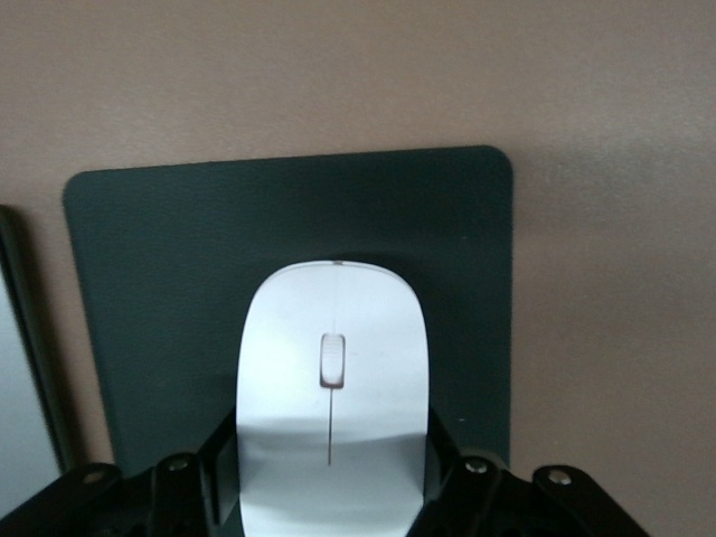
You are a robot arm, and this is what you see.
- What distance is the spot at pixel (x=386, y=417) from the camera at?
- 12.2 cm.
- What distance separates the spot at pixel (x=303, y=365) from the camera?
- 12.1 cm.
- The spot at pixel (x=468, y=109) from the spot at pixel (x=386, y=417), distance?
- 10.8 cm.
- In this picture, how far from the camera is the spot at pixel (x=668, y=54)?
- 15.1 cm.
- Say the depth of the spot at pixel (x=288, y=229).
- 15.8 cm.
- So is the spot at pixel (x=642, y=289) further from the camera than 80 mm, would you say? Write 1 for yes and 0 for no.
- 1
